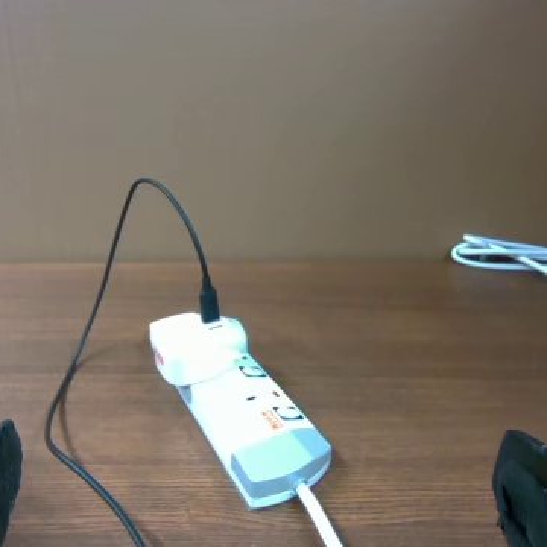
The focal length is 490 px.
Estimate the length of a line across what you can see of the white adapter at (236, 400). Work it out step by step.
Physical size ≈ 6.3 cm
Opposite edges: (200, 425), (269, 379)
Apparent size = √((269 − 200)² + (425 − 379)²) = 83 px
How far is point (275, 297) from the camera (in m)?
0.563
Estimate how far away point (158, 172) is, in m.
0.604
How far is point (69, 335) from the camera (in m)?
0.481
